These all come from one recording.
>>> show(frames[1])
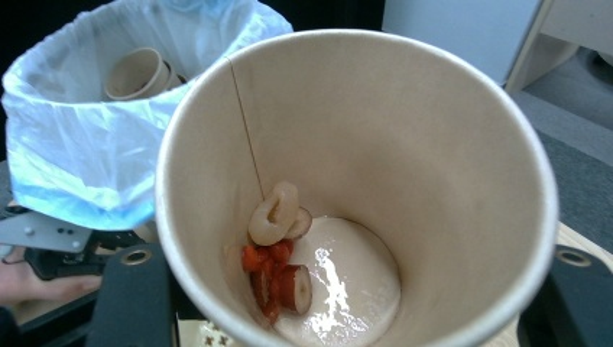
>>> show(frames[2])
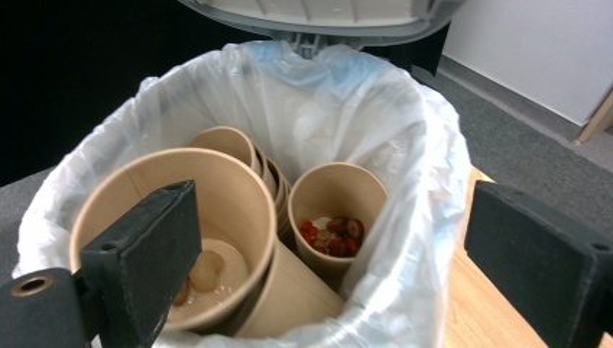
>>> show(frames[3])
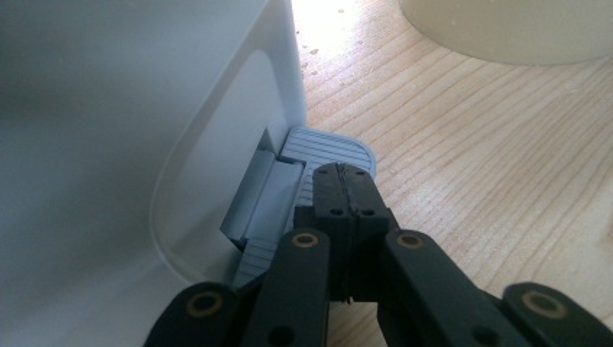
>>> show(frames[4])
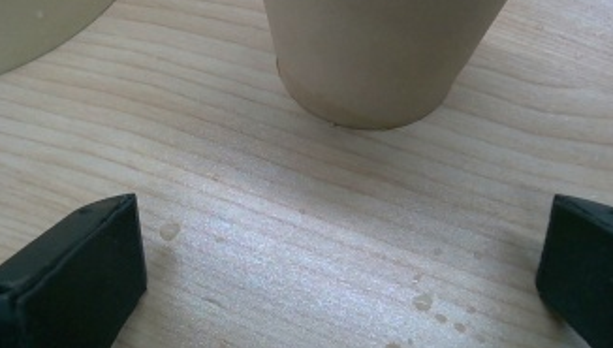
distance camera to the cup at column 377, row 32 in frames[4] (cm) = 8.1
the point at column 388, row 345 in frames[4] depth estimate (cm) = 9.0
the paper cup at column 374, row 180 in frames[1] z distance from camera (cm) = 14.6
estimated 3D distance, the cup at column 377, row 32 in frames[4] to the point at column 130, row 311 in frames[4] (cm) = 7.3
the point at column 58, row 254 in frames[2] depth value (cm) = 13.8
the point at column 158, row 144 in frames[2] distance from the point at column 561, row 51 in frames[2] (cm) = 151.1
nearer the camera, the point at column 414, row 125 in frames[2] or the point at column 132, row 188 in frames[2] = point at column 132, row 188 in frames[2]
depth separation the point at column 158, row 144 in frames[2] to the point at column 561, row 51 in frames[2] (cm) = 96.4
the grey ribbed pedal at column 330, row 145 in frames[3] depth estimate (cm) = 12.2
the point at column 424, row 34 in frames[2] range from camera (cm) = 18.2
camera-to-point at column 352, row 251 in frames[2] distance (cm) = 25.8
